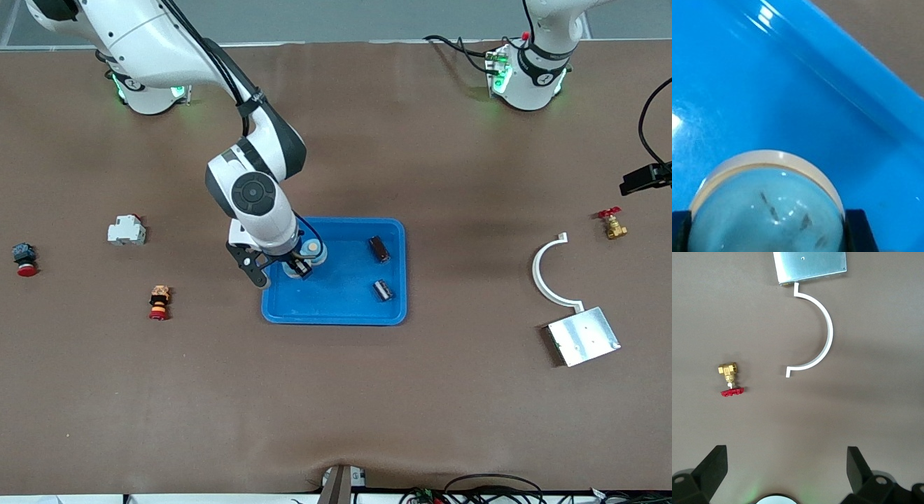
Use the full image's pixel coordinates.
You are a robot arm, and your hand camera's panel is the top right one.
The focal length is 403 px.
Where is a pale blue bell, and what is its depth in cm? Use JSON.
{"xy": [767, 230], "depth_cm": 13.0}
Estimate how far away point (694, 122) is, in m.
0.21
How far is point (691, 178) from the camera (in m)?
0.22
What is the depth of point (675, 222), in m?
0.14
